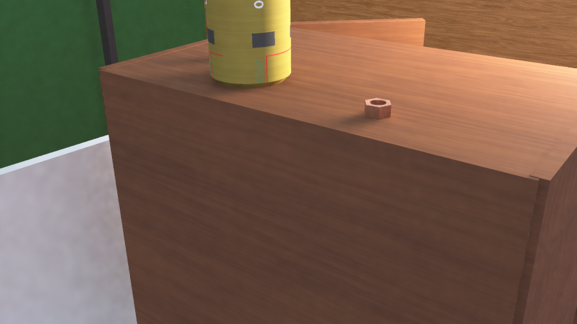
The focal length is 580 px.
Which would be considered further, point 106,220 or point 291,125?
point 106,220

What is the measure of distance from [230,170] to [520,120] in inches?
9.51

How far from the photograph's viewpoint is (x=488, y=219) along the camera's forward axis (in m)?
0.379

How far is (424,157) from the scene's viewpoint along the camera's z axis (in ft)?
1.286

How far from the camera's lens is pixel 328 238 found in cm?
47.2

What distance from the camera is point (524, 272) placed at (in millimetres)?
380

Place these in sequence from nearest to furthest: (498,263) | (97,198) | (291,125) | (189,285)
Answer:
(498,263) → (291,125) → (189,285) → (97,198)

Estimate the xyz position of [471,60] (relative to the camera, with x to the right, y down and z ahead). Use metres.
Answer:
(0.189, -0.106, 0.604)

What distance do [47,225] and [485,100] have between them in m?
0.651

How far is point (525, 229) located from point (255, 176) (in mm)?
224

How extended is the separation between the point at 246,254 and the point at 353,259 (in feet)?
0.398

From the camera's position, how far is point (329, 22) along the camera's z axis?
2.601ft

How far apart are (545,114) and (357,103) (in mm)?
146

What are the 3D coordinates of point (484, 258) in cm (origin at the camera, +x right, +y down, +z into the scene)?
(13.1, 6.4, 39.0)

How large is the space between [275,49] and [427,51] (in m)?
0.208

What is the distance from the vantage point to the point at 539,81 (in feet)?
1.750

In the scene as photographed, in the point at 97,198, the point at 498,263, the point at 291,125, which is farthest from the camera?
the point at 97,198

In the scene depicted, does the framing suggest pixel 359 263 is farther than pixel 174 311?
No

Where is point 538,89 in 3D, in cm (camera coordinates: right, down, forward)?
(22.0, -6.4, 51.3)

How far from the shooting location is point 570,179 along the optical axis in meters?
0.408

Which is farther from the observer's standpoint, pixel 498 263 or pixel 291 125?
pixel 291 125

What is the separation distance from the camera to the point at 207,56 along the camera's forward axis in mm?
632

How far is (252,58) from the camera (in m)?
0.506
